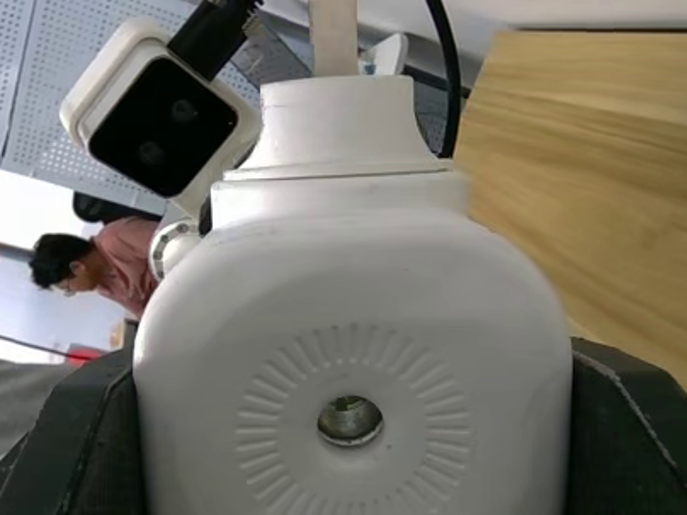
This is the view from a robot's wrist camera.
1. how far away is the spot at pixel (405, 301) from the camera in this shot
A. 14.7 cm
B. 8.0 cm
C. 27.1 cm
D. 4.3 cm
B
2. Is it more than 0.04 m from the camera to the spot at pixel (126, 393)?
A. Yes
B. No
A
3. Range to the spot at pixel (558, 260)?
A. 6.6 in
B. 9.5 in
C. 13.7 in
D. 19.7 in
D
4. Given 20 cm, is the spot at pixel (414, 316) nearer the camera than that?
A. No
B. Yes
B
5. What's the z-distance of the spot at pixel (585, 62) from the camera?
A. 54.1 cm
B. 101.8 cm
A
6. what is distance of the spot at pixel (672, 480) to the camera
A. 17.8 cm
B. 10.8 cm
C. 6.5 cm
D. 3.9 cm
C
